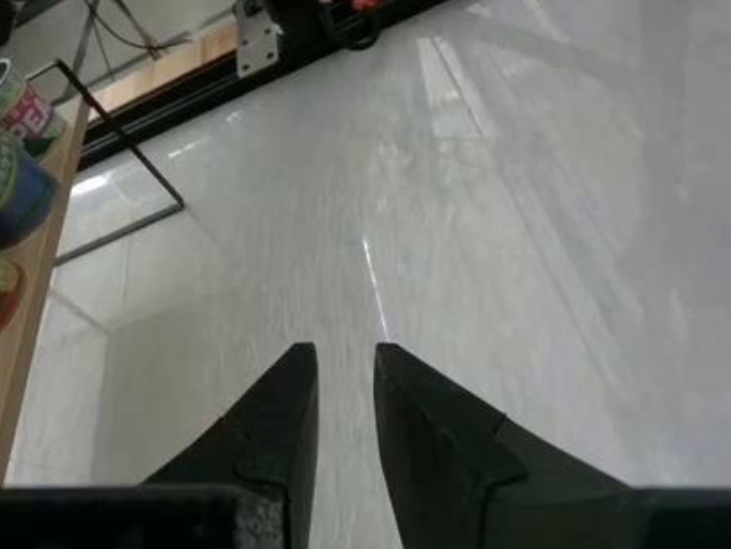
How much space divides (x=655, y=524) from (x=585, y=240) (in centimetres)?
36.9

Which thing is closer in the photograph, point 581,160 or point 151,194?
point 581,160

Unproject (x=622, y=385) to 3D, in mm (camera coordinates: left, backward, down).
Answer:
(-135, -328, 59)

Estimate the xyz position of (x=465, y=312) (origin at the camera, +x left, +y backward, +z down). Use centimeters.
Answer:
(-6.3, -38.5, 2.4)

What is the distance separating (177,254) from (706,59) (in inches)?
17.31

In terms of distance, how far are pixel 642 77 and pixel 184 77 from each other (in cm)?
49.4

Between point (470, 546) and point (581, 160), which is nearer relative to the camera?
point (470, 546)

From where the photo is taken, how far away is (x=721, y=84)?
419mm

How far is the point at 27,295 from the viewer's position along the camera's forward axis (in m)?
0.314

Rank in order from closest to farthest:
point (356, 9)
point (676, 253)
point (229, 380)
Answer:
point (676, 253) < point (229, 380) < point (356, 9)

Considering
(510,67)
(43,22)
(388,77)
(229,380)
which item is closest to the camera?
(229,380)

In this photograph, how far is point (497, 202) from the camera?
1.399 ft

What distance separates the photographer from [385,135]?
510mm

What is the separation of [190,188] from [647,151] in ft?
1.301

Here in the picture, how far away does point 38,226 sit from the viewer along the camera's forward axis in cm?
35.3

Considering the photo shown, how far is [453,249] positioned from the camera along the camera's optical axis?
16.42 inches

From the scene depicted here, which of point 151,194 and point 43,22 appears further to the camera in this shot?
point 43,22

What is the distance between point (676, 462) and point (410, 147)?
0.972 feet

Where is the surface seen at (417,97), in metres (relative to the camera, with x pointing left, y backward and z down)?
(-0.044, -0.524, -0.158)

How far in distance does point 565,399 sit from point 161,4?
10.587 ft

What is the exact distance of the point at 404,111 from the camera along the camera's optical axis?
1.703ft

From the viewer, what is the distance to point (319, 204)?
48.9 cm

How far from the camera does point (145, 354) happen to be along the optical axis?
45.9 centimetres
